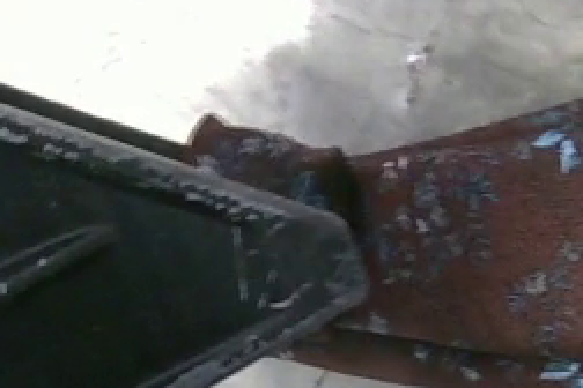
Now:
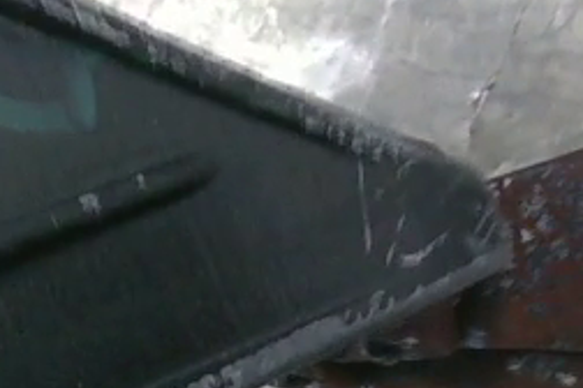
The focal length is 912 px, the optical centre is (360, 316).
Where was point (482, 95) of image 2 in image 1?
[419, 59]
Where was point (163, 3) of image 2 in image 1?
out of view
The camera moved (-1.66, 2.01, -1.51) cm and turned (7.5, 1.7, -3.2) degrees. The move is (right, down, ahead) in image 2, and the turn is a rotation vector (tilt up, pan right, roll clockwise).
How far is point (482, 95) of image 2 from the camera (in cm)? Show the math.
Match in image 1: (419, 59)
Lens distortion: small
Corrected for the turn = (419, 59) rotated by (-7.5, -1.7, 3.2) degrees = (401, 187)
Parallax in y = 187 - 95 = 92 px
Pixels from centre = 187 - 316 = -129 px
Depth = (focal length * move down - pixels from centre * move ahead) / parallax = (912 * 2.01 - (-129) * (-1.51)) / 92 = (1833.12 - 194.79) / 92 = 1638.33 / 92 = 17.8 cm
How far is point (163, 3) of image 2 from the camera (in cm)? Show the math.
Match in image 1: out of view, so can't triangulate
Depth ~ 27.2 cm
